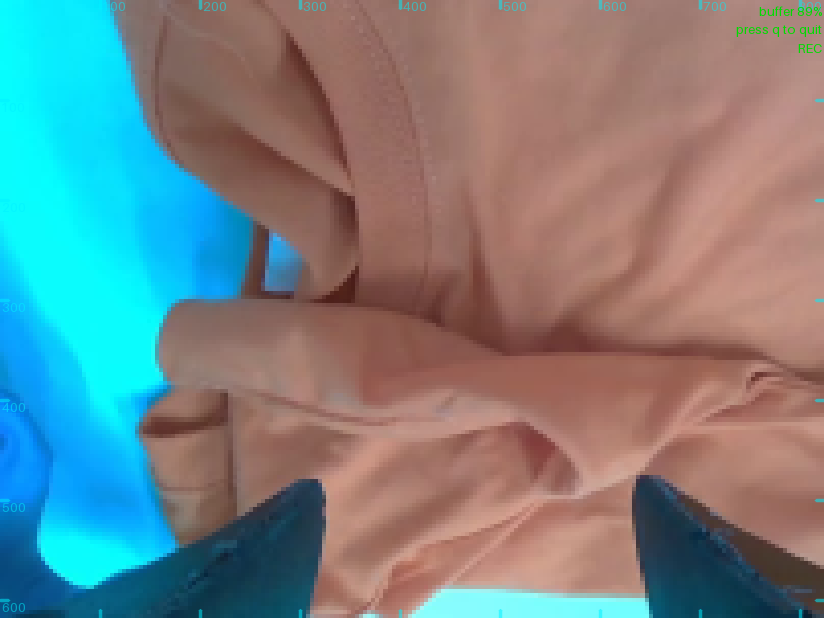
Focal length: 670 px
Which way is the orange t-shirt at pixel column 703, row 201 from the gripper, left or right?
right
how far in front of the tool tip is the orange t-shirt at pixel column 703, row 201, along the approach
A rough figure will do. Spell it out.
nine centimetres
